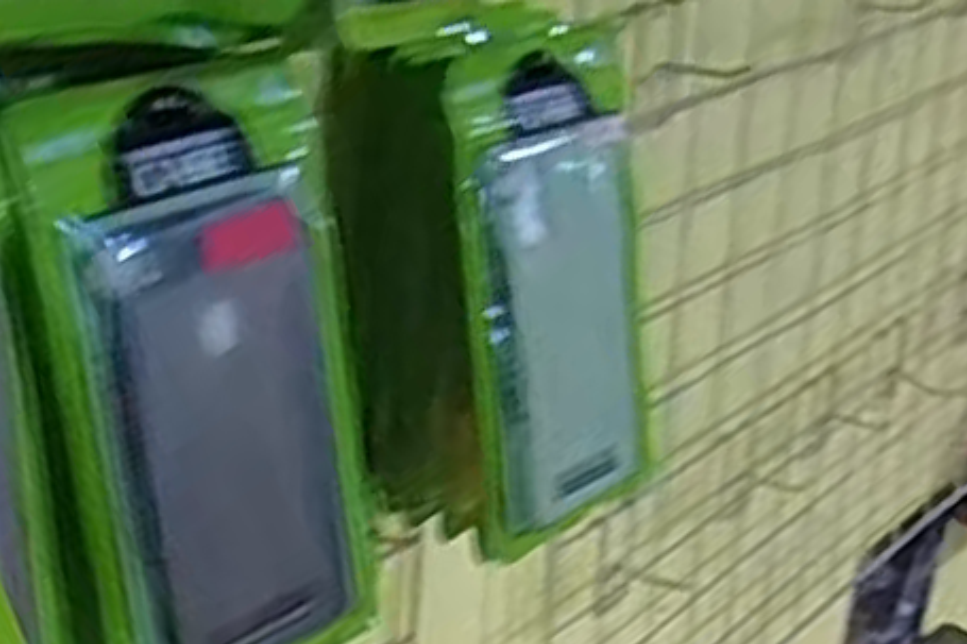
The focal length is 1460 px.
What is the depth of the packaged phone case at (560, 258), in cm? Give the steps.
Opposite edges: (526, 37), (566, 526)
True size ≈ 21.0 cm
Size in pixels = √((566 - 526)² + (526 - 37)²) = 491 px
Distance = focal length × true size / size in pixels = 1460 × 21.0 / 491 = 62.4 cm
